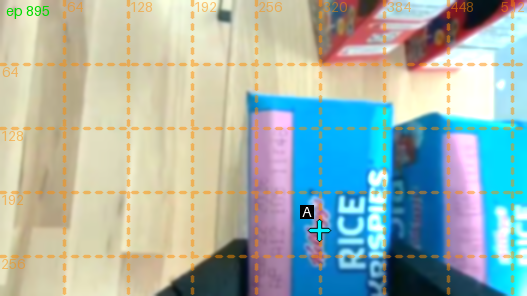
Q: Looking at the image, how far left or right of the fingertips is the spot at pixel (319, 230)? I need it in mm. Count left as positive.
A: 2
